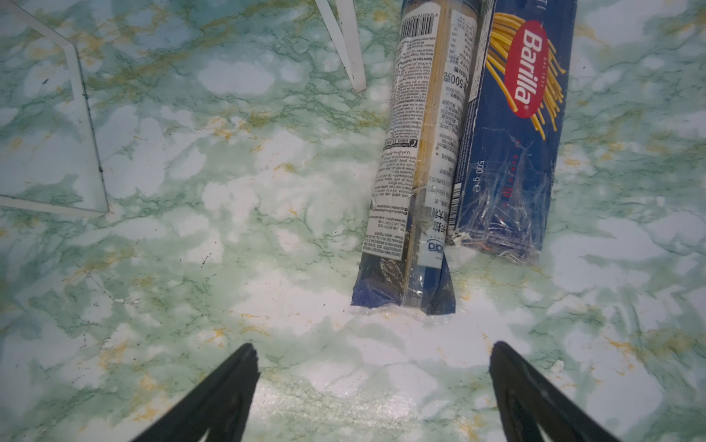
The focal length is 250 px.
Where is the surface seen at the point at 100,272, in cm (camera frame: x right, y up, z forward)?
(-26.2, -5.1, 23.6)

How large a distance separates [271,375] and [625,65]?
41.2 cm

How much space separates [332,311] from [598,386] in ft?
0.70

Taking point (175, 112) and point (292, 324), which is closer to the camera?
point (292, 324)

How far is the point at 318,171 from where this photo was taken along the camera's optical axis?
235 millimetres

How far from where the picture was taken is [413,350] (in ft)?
0.66

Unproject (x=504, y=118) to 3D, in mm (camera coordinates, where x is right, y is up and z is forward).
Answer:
(98, 68, 186)

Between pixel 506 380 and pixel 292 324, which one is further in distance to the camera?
pixel 292 324

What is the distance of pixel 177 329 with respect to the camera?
0.22 metres

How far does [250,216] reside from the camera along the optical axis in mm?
233

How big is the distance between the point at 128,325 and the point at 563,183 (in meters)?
0.41

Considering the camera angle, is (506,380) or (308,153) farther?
(308,153)

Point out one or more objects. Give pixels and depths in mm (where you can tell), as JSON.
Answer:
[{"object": "green marbled tabletop", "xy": [229, 268], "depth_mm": 226}, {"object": "see-through navy-ended spaghetti pack", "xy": [416, 172]}, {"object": "navy cardboard Barilla box", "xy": [512, 133], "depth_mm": 183}]

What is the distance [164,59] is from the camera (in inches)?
10.70

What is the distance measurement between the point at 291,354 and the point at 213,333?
73 millimetres

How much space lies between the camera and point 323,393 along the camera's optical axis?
202 mm

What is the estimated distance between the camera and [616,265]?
201 millimetres

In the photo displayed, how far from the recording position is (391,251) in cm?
18.2
